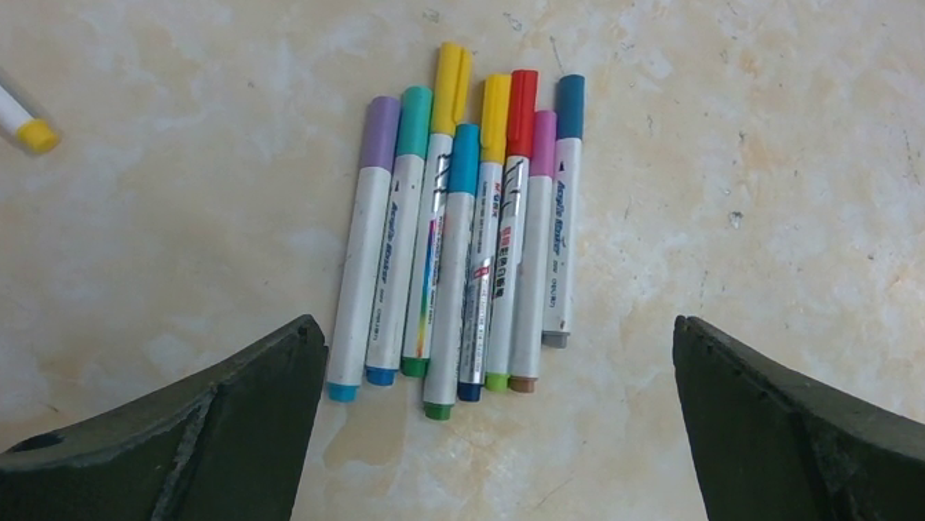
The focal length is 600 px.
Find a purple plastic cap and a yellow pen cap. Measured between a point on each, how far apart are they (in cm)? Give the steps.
Purple plastic cap: pixel (380, 128), depth ≈ 24.1 cm
Yellow pen cap: pixel (494, 110), depth ≈ 25.5 cm
Difference across the image ≈ 4.8 cm
Depth difference = 25.5 - 24.1 = 1.4 cm
Distance = sqrt(difference across the image^2 + depth difference^2) = sqrt(4.8^2 + 1.4^2) = 5.0 cm
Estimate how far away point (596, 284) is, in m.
0.272
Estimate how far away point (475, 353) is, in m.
0.244
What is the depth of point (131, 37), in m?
0.225
